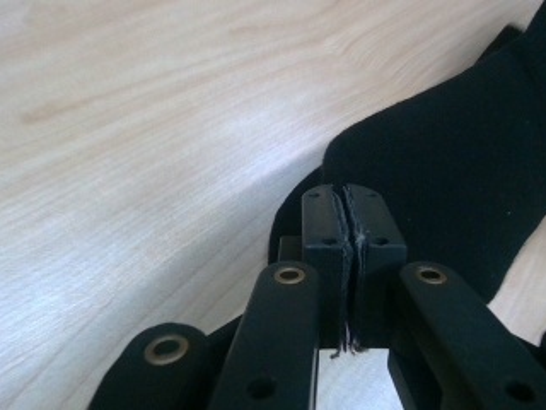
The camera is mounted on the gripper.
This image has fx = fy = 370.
<question>Find the black cloth and give the pixel.</question>
<answer>(470, 161)</answer>
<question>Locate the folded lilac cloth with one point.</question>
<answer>I can't answer that: there isn't a folded lilac cloth in the photo.</answer>
